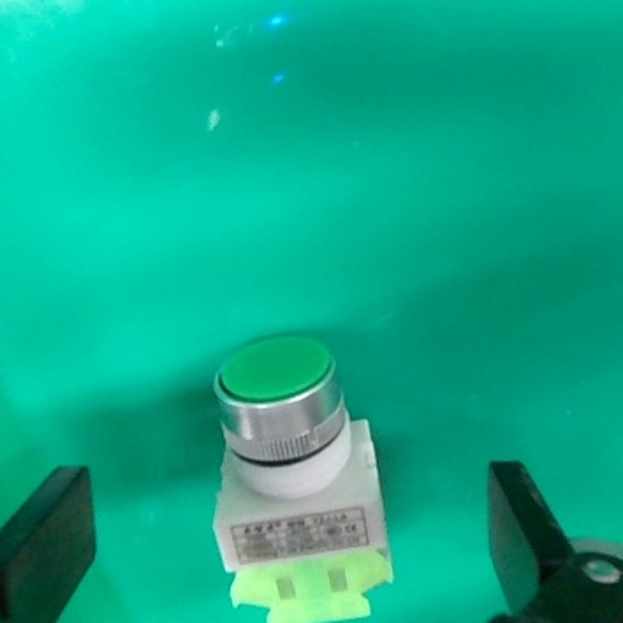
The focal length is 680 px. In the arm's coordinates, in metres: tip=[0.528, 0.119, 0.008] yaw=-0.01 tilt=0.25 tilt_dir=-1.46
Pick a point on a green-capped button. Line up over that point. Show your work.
Green-capped button: pixel (291, 477)
Where the gripper would land: (293, 509)
Offset right in the picture ≈ 0.001 m
Offset up in the picture ≈ 0.023 m
Picture right, in the arm's axes = (cos(yaw), sin(yaw)) = (cos(-0.01), sin(-0.01)) = (1.000, -0.010)
Picture up, in the arm's axes = (-sin(yaw), cos(yaw)) = (0.010, 1.000)
Move = offset right × picture right + offset up × picture up = 0.001 × (1.000, -0.010) + 0.023 × (0.010, 1.000) = (0.001, 0.023) m
New position = tip + move = (0.528, 0.119) + (0.001, 0.023) = (0.529, 0.142) m
Distance to move = √(0.001² + 0.023²) = 0.023 m
Lined up to begin with (within 0.02 m)? 0.023 ≥ 0.02, so no
